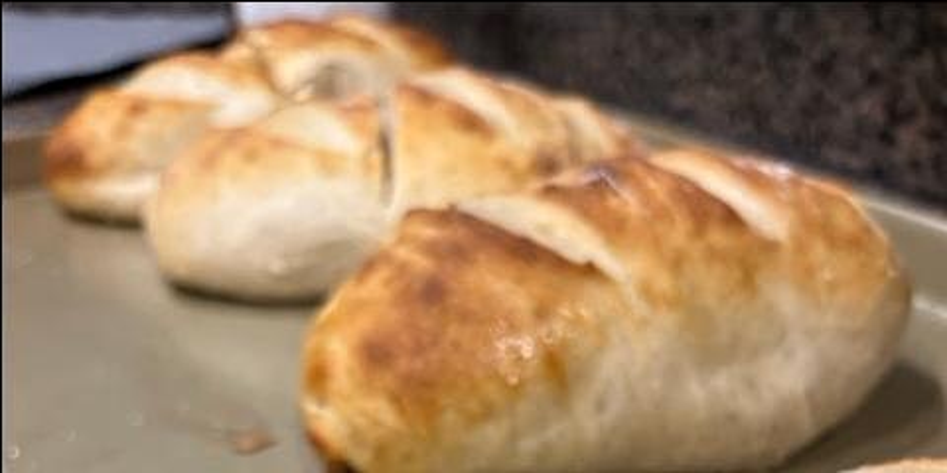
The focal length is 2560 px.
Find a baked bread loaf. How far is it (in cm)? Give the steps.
Position in the image: (356, 180)
Edges: (150, 243), (588, 105)
Span in the image = √((588 - 150)² + (243 - 105)²) = 459 px
Actual span ≈ 15.0 cm
Distance = focal length · actual span / span in the image = 2560 · 15.0 / 459 = 83.7 cm
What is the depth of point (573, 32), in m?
1.003
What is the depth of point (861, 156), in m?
0.866
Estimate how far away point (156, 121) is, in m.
0.919
